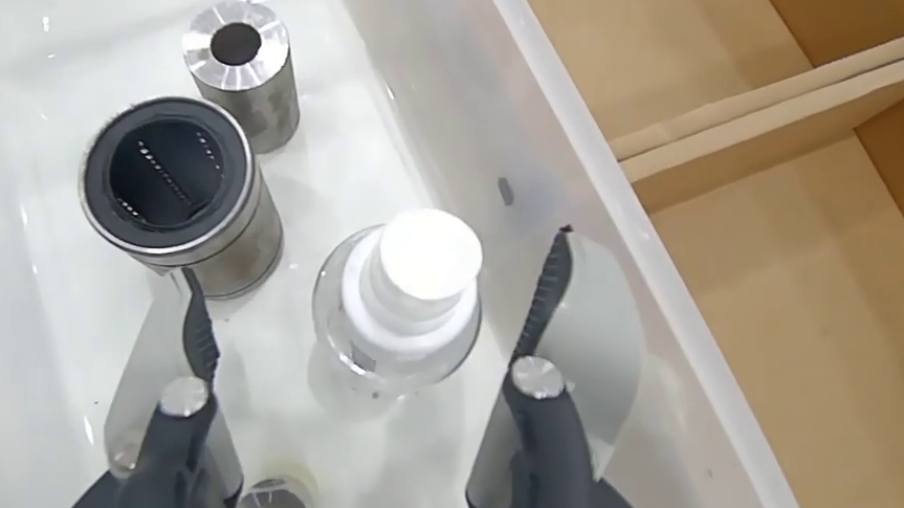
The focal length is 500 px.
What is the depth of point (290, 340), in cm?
20.4
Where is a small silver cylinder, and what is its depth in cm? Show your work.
Location: (235, 48)
Endpoints: (215, 6), (284, 143)
Size in the image = √((284 - 215)² + (143 - 6)²) = 153 px
Actual size ≈ 5.8 cm
Depth = focal length · actual size / size in the image = 500 · 5.8 / 153 = 19.0 cm
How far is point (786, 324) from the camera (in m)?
0.214
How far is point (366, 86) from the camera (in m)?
0.232
